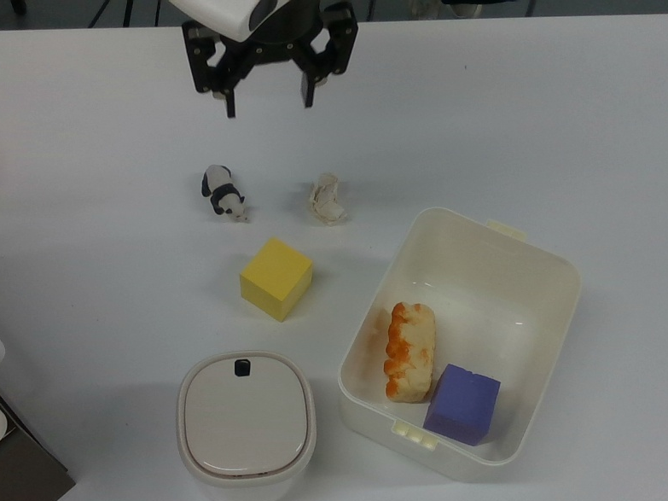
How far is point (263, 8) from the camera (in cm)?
50.5
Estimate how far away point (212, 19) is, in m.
0.496
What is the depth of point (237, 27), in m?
0.492
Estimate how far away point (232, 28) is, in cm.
49.5
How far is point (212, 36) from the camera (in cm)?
60.5
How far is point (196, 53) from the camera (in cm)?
60.6
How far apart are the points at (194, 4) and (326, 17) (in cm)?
15.5
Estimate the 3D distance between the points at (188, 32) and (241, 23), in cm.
12.8
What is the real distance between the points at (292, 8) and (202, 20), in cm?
7.9
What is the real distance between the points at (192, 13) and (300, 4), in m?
0.090
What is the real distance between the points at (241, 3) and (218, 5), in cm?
1.5
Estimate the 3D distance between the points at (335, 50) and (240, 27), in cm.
16.7
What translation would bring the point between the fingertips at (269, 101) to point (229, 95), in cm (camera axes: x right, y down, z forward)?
-3.3, 0.5, -3.8
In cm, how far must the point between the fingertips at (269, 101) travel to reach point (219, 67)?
6.6
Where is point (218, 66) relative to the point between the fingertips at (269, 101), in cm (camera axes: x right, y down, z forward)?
-4.2, -1.6, -4.9
